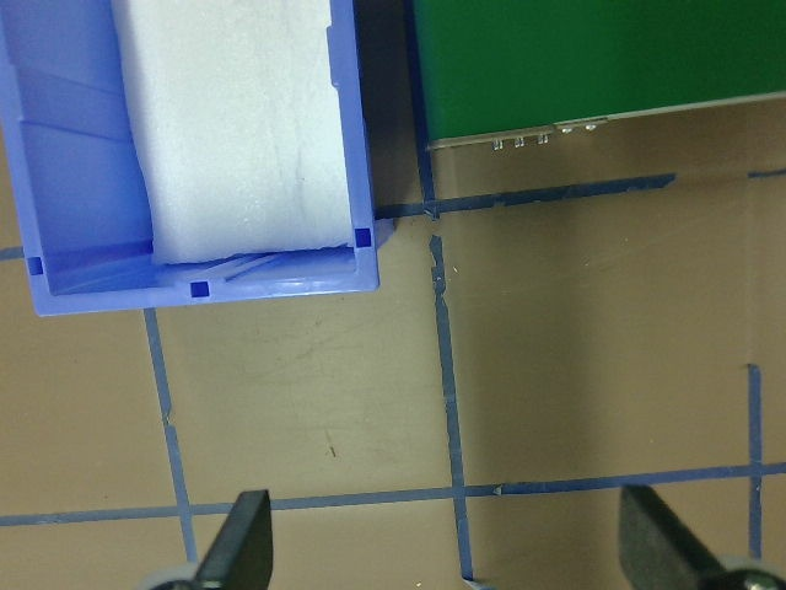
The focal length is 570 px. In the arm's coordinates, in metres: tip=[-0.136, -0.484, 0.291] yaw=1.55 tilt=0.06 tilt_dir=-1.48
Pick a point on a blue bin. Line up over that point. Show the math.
Blue bin: pixel (82, 208)
Spot straight below the gripper: (436, 323)
Gap right in the picture ≈ -0.223 m
Gap up in the picture ≈ 0.094 m
Picture right, in the arm's axes = (cos(yaw), sin(yaw)) = (cos(1.55), sin(1.55)) = (0.021, 1.000)
Picture up, in the arm's axes = (-sin(yaw), cos(yaw)) = (-1.000, 0.021)
Move = gap right × picture right + gap up × picture up = -0.223 × (0.021, 1.000) + 0.094 × (-1.000, 0.021) = (-0.099, -0.221) m
Goal = tip + move = (-0.136, -0.484) + (-0.099, -0.221) = (-0.235, -0.705) m
Length of the move = √((-0.099)² + (-0.221)²) = 0.242 m
Already lined up (within 0.02 m)? 0.242 ≥ 0.02, so no
